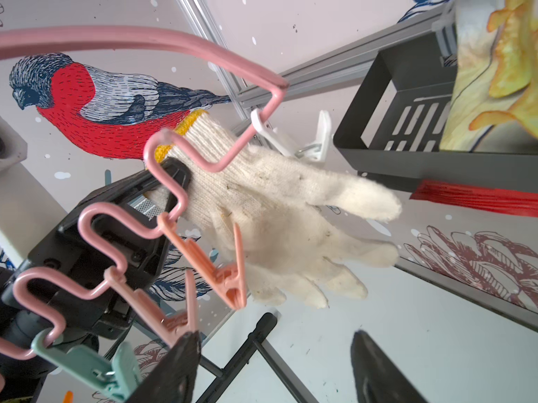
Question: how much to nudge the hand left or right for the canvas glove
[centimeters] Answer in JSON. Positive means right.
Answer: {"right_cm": -0.5}

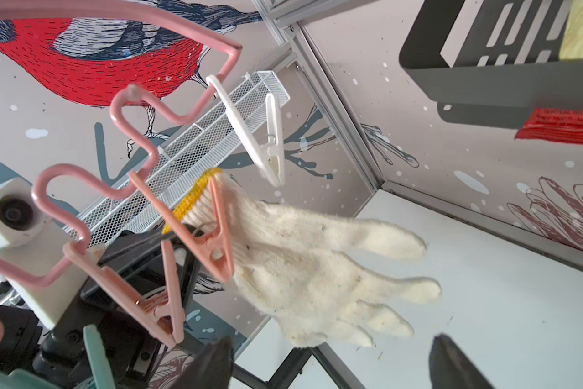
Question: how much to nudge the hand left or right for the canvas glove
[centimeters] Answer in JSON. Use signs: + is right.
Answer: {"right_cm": -2.0}

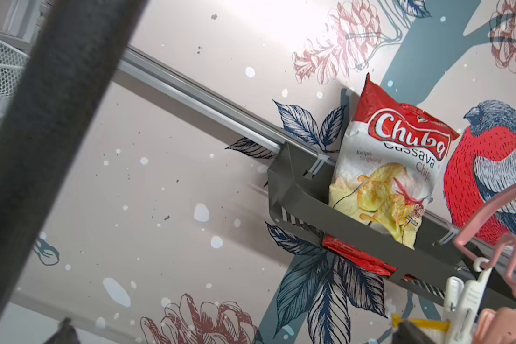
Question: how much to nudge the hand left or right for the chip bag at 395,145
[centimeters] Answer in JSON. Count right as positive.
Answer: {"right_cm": 24.0}

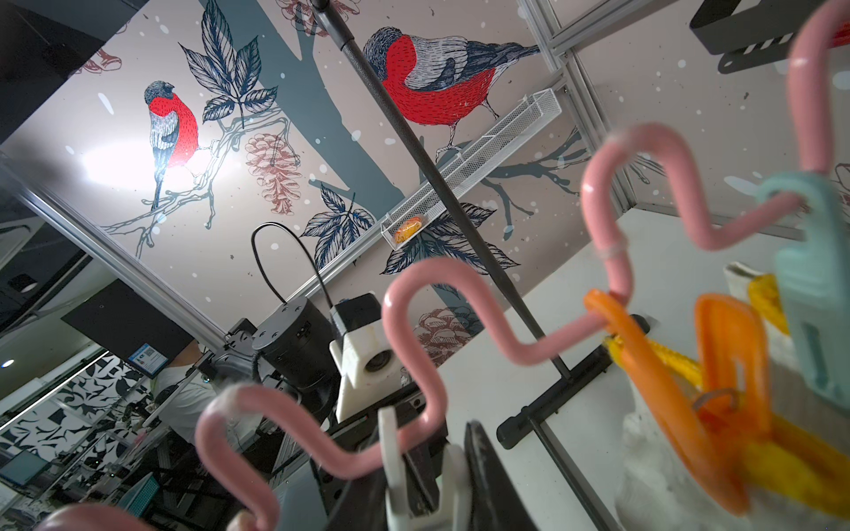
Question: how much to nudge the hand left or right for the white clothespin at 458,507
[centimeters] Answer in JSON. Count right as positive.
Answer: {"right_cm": 0.8}

